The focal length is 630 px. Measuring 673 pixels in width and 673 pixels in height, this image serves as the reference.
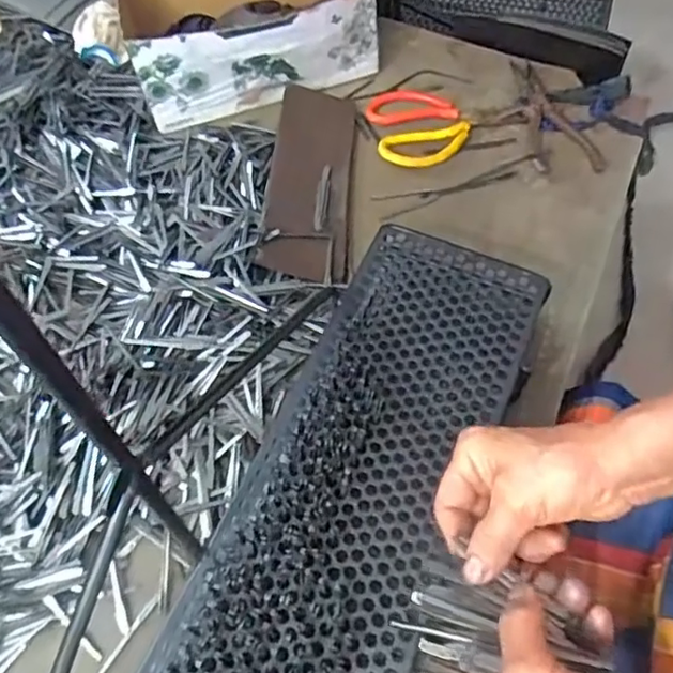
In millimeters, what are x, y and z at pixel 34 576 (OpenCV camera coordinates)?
(-221, 175, 462)

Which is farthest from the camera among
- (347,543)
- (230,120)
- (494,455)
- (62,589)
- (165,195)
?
(230,120)

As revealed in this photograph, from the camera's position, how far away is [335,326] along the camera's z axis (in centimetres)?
49.6

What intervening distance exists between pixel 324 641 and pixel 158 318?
0.307 meters

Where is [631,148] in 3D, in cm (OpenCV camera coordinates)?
(30.2, -19.4, 65.8)

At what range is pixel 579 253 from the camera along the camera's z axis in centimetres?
61.1

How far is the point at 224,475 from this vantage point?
506mm

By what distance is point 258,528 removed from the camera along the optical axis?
0.417 metres

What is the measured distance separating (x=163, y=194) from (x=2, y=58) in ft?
1.139

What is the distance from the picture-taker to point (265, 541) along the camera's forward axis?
0.413m

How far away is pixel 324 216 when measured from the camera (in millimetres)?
627

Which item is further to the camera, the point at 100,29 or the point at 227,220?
the point at 100,29

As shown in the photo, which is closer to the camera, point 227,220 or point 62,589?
point 62,589

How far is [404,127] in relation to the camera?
0.700m

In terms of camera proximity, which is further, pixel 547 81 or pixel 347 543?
pixel 547 81

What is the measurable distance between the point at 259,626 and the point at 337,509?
8.5 centimetres

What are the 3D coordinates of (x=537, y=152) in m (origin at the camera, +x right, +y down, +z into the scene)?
(0.211, -0.194, 0.670)

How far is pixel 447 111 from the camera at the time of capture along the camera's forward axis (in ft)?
2.356

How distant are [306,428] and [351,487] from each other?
0.168 feet

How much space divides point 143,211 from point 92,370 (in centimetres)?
18.8

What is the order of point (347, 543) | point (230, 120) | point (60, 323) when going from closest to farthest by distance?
point (347, 543) → point (60, 323) → point (230, 120)

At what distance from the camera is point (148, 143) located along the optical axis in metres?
0.713

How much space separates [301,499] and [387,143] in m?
0.411
